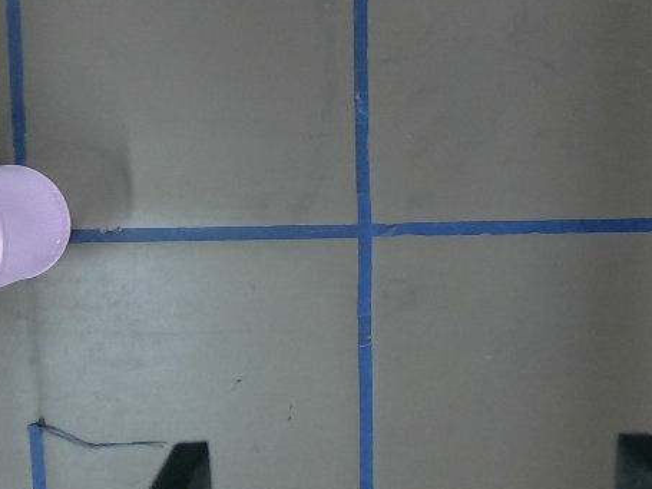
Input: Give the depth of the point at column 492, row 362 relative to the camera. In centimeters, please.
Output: ~49.0 centimeters
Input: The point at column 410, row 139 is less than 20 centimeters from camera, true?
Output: nope
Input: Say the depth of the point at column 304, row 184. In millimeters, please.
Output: ~478 millimeters
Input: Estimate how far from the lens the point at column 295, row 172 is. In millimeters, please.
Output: ~477 millimeters
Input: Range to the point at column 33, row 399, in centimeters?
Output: ~51.3 centimeters
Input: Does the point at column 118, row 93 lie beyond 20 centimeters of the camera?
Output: yep
